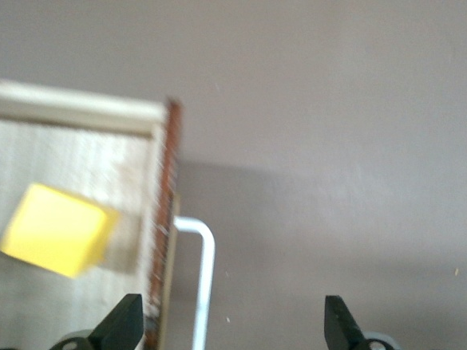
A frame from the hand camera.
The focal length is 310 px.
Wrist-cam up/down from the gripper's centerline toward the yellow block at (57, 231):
Up
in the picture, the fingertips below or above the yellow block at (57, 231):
Below
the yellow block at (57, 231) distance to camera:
8.7 in
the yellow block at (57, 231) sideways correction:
Left: 5.1 in
